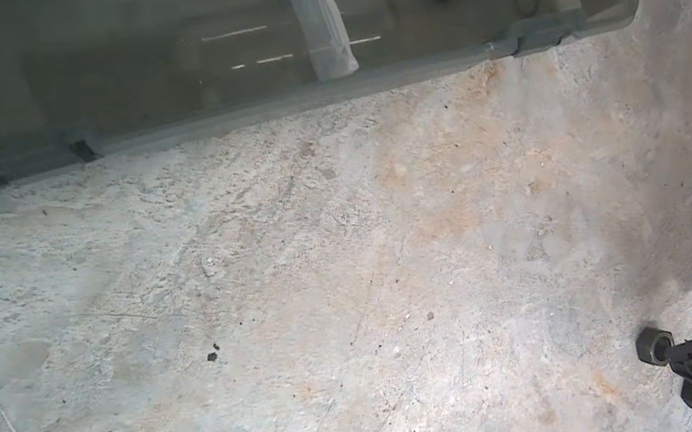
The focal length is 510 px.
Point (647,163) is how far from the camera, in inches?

11.2 inches

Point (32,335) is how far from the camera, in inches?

8.6 inches

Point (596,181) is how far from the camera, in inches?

10.8 inches

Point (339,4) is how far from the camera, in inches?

9.5 inches

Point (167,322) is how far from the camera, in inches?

9.0 inches

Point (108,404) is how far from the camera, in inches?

8.8 inches

